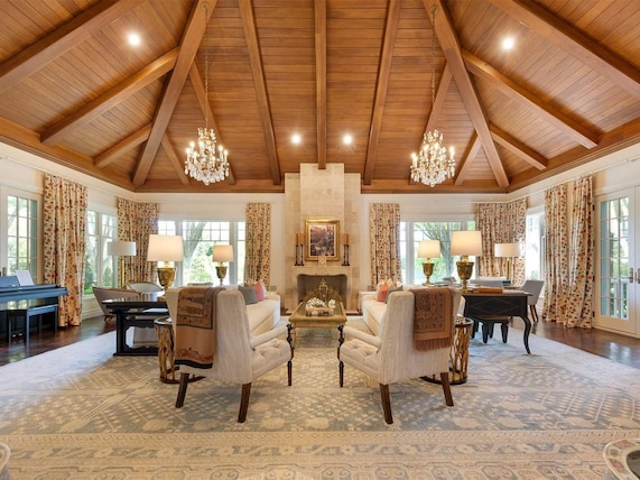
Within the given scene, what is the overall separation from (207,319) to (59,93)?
5.18m

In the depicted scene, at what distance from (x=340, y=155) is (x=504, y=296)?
5113 mm

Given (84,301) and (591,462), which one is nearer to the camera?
(591,462)

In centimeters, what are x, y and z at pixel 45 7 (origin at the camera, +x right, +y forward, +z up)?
(-339, 422, 287)

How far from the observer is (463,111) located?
7.15 meters

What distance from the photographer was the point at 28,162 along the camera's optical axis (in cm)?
577

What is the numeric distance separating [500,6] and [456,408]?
5040mm

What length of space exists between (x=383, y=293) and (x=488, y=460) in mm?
3646

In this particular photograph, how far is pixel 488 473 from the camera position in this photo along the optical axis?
201cm

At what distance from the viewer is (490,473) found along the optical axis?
201cm

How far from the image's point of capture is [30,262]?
5921mm

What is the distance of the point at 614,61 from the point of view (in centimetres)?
441

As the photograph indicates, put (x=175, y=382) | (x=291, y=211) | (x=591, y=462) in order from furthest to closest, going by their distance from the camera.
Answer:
(x=291, y=211)
(x=175, y=382)
(x=591, y=462)

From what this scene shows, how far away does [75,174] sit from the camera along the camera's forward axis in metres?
6.86

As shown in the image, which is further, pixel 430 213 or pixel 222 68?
pixel 430 213

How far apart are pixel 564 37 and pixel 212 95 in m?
5.88

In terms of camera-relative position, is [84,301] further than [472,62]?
Yes

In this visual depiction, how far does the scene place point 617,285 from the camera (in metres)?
5.69

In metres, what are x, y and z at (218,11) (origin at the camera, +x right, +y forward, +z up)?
(-1.65, 5.50, 3.69)

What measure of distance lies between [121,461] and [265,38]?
242 inches

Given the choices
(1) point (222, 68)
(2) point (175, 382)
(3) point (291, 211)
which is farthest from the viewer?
(3) point (291, 211)

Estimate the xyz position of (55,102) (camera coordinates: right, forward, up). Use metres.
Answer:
(-4.28, 5.54, 2.23)

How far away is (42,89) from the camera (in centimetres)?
519
